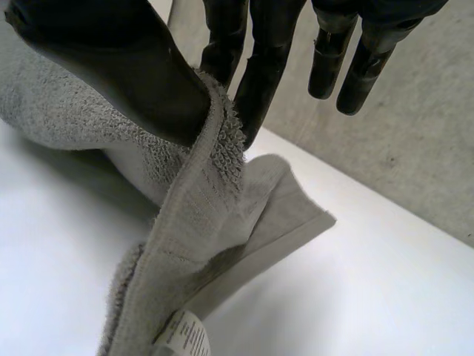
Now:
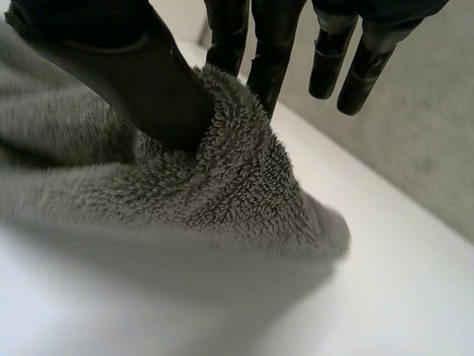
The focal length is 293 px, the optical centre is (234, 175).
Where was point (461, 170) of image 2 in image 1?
[421, 162]
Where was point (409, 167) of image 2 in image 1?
[375, 165]
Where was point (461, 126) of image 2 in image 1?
[414, 122]
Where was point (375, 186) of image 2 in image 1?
[346, 188]
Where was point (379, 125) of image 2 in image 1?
[342, 129]
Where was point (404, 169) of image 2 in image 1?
[370, 168]
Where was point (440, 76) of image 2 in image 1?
[389, 78]
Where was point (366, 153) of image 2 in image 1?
[334, 156]
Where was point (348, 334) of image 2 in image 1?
[339, 344]
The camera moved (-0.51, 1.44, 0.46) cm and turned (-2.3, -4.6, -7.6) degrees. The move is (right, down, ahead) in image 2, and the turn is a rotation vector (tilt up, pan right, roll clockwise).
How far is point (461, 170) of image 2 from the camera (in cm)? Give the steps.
Same point in image 1: (421, 162)
Lens distortion: small
With the camera's turn undone = (421, 162) rotated by (2.3, 4.6, 7.6) degrees = (457, 177)
Parallax in y = 177 - 170 = 7 px, too small to triangulate
Depth by eye ≈ 53.9 cm
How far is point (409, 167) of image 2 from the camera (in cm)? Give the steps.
Same point in image 1: (375, 165)
Lens distortion: small
With the camera's turn undone = (375, 165) rotated by (2.3, 4.6, 7.6) degrees = (406, 174)
Parallax in y = 174 - 167 = 7 px, too small to triangulate
Depth by eye ≈ 59.7 cm
